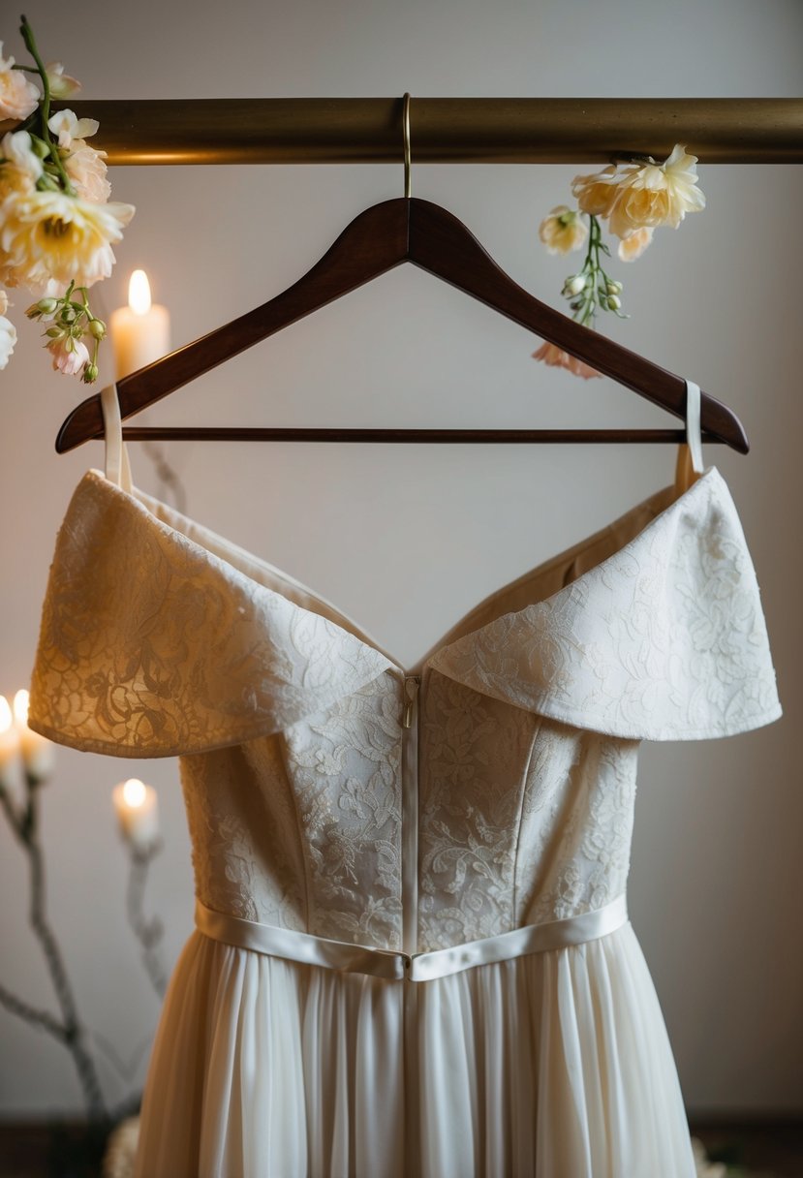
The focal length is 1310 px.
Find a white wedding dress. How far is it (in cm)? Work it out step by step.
Position in the image: (408, 840)
Edge pixels: (108, 398), (490, 1176)
Size in the image = sqrt((490 - 108)^2 + (1176 - 398)^2) = 867 px
Real size ≈ 55.3 cm
Depth = focal length * real size / size in the image = 1310 * 55.3 / 867 = 83.6 cm
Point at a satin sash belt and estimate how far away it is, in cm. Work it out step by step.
Position in the image: (408, 963)
Edge pixels: (200, 931), (627, 920)
Size in the image = sqrt((627 - 200)^2 + (931 - 920)^2) = 427 px
Real size ≈ 27.6 cm
Depth = focal length * real size / size in the image = 1310 * 27.6 / 427 = 84.7 cm
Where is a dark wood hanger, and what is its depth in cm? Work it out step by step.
Position in the image: (366, 263)
Edge pixels: (70, 414), (729, 409)
Size in the image = sqrt((729 - 70)^2 + (414 - 409)^2) = 659 px
Real size ≈ 41.8 cm
Depth = focal length * real size / size in the image = 1310 * 41.8 / 659 = 83.1 cm
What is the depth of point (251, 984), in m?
0.836
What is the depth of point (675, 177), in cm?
81.5
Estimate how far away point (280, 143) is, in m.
0.816
